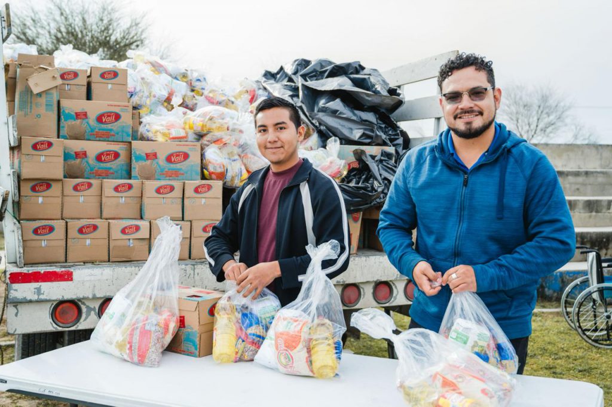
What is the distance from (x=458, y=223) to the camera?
2051mm

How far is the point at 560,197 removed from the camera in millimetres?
1946

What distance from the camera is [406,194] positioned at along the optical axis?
223 centimetres

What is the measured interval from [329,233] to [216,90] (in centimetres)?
310

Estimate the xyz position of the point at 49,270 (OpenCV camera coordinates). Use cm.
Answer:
(-128, 33, 282)

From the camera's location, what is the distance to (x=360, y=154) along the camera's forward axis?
4.12 metres

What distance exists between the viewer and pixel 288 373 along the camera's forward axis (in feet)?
6.33

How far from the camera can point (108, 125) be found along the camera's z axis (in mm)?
3523

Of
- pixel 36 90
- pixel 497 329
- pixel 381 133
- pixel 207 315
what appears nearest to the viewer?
pixel 497 329

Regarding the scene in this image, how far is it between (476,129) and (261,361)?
1.12 metres

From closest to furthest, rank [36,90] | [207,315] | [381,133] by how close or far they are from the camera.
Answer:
[207,315], [36,90], [381,133]

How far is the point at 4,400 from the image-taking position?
3.90m

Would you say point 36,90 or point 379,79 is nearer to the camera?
point 36,90

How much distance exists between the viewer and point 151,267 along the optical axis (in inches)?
87.0

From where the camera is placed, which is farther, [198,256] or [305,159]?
[198,256]

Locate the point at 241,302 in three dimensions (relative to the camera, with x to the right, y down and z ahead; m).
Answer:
(-0.24, 0.38, 2.15)

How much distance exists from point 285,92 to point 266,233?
9.11ft

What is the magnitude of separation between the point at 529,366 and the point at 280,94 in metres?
3.25

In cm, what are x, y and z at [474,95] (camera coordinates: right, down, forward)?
(59, -38, 199)

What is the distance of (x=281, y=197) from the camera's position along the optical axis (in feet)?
7.97

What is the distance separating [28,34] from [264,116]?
1401 centimetres

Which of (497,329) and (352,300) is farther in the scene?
(352,300)

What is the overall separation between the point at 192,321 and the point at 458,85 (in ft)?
4.33
